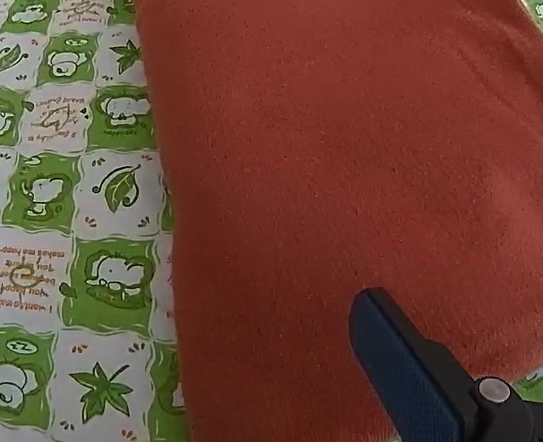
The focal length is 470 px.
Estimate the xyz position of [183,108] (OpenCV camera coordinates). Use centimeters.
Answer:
(-3.7, -4.8, 19.2)

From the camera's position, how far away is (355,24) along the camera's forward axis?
21.8 centimetres

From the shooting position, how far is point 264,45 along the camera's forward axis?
0.207 meters

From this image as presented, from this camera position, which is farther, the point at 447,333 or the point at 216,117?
the point at 216,117

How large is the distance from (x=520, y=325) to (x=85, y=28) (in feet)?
0.954

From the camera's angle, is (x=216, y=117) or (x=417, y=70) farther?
(x=417, y=70)

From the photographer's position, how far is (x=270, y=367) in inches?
6.16

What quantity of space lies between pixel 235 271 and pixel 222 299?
0.035 ft

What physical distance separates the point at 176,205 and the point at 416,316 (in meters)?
0.102

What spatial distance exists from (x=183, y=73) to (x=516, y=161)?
0.522ft

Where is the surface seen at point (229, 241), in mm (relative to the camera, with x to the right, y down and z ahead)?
(-15, 7, 169)

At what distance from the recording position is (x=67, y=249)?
7.91 inches

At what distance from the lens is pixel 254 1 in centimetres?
22.1

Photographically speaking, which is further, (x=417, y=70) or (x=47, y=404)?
(x=417, y=70)

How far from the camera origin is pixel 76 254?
0.200 meters

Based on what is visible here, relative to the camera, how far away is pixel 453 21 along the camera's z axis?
0.741 feet

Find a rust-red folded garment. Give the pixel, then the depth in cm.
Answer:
(355, 132), 19.0 cm

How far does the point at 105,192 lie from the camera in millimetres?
215
